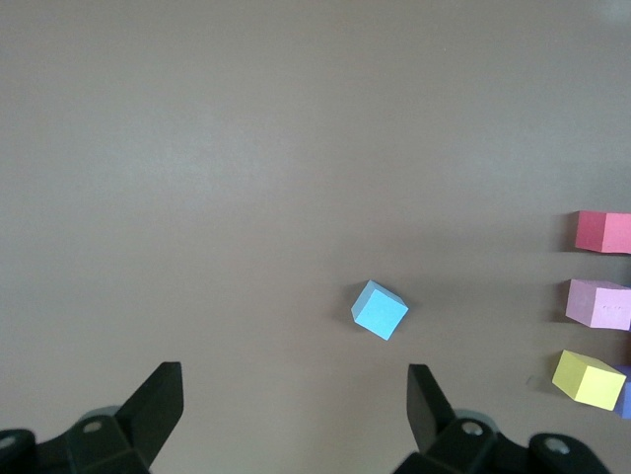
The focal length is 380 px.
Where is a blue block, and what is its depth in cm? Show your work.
Location: (378, 310)
Edges: (367, 328), (390, 293)
Apparent size = √((390 − 367)² + (328 − 293)²) = 42 px
Real size ≈ 6.4 cm
Distance from the camera = focal length × real size / apparent size = 380 × 6.4 / 42 = 57.9 cm
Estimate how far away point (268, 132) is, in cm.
60.4
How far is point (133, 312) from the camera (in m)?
0.642
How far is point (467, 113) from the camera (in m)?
0.598
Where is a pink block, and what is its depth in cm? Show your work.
Location: (603, 232)
Edges: (602, 252), (605, 213)
Apparent size = √((605 − 602)² + (252 − 213)²) = 39 px
Real size ≈ 5.8 cm
Distance from the camera = focal length × real size / apparent size = 380 × 5.8 / 39 = 56.5 cm
